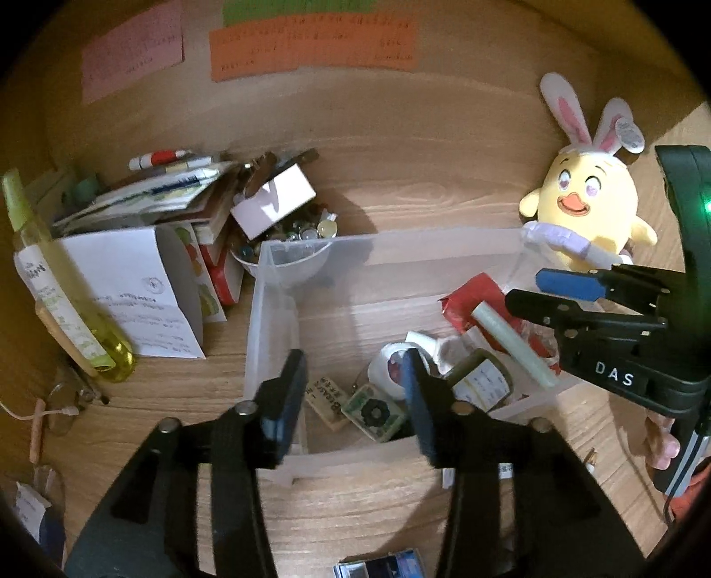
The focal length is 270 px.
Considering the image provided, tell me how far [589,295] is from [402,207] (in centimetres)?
24.3

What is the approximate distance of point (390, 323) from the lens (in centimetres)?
24.6

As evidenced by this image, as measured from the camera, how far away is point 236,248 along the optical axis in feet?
0.774

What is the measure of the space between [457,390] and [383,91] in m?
0.279

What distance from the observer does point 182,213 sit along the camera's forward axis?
170 millimetres

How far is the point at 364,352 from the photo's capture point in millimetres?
224

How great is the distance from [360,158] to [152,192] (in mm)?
213

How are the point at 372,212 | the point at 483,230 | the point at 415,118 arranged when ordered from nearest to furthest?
the point at 483,230
the point at 415,118
the point at 372,212

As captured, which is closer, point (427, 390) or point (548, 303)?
point (427, 390)

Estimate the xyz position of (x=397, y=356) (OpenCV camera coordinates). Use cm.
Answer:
(2.9, 4.6, 17.9)

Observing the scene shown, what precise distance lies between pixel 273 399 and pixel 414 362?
57 millimetres

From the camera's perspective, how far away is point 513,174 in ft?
1.034

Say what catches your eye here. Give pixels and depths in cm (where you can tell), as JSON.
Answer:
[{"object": "red packet", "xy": [471, 298], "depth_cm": 22.8}, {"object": "clear plastic bin", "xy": [276, 320]}, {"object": "printed card", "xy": [373, 414], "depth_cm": 16.1}, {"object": "yellow-green bottle", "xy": [67, 303]}, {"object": "pale green stick", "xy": [511, 343], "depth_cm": 18.8}, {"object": "white tape roll", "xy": [383, 371], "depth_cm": 17.0}]

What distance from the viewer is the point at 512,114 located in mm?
255

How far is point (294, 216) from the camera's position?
0.256 meters

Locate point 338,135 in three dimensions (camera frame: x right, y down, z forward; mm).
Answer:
(-17, -161, 258)

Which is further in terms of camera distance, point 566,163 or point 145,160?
point 566,163

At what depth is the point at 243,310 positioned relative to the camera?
0.845 feet
